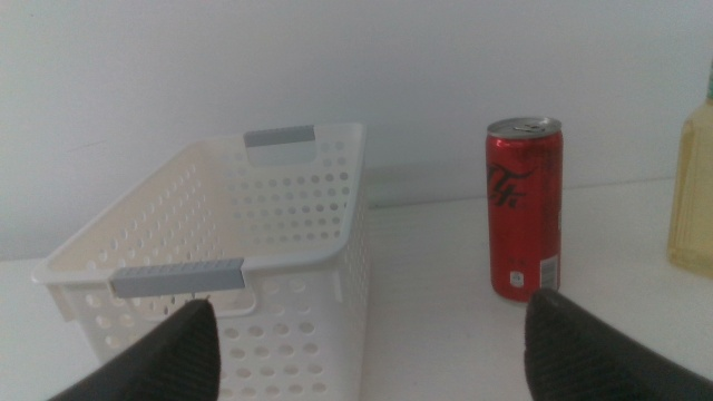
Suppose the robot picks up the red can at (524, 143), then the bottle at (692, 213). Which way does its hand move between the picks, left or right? Right
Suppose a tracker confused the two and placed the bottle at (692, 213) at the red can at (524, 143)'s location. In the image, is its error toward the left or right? Left
